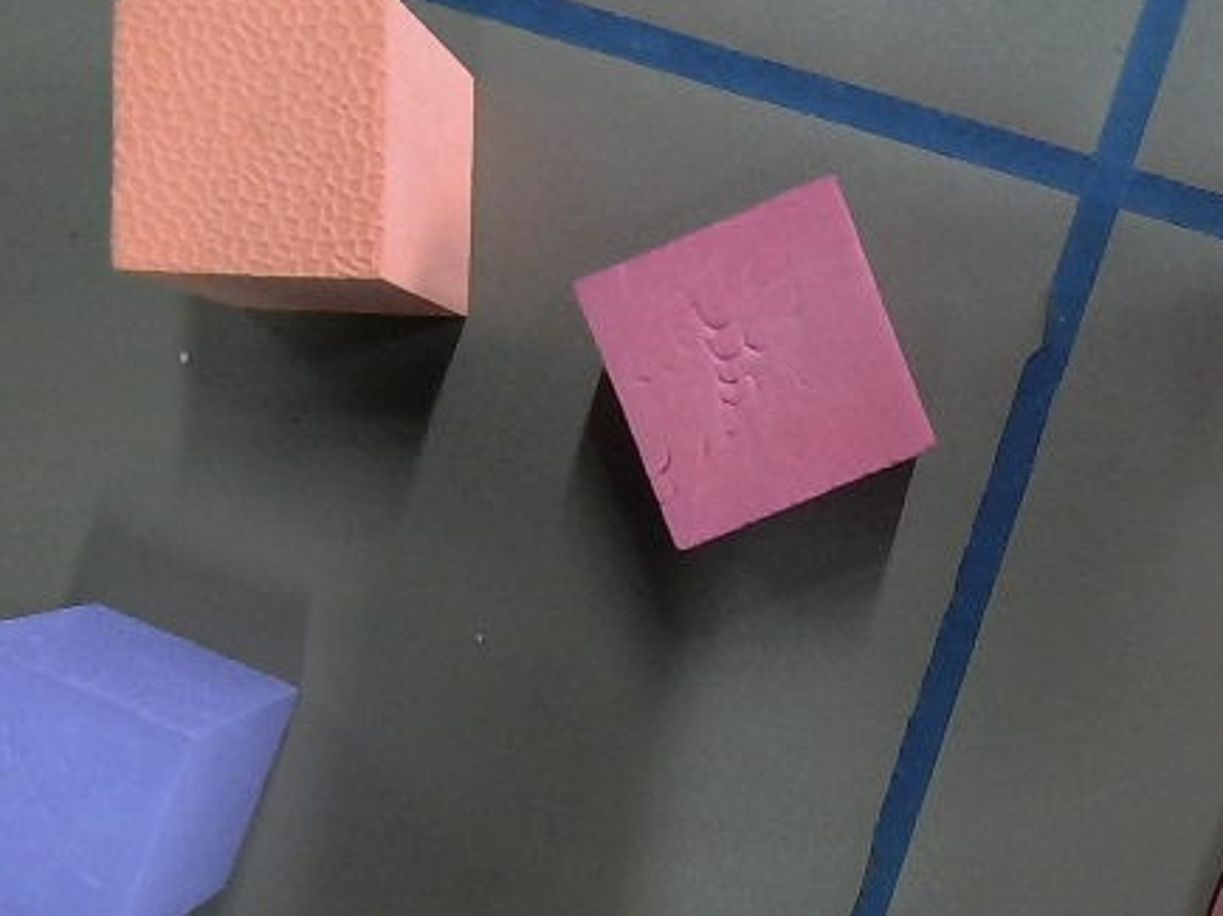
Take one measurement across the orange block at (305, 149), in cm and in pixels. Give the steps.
Actual size ≈ 8.2 cm
Opposite edges: (114, 144), (471, 154)
Size in pixels = √((471 − 114)² + (154 − 144)²) = 357 px
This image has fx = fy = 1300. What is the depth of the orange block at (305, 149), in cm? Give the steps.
Distance = focal length × actual size ÷ size in pixels = 1300 × 8.2 ÷ 357 = 29.9 cm
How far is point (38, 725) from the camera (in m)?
0.290
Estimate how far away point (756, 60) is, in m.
0.327
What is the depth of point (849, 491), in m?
0.335
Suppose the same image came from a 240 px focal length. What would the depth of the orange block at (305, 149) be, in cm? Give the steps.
Distance = focal length × actual size ÷ size in pixels = 240 × 8.2 ÷ 357 = 5.5 cm
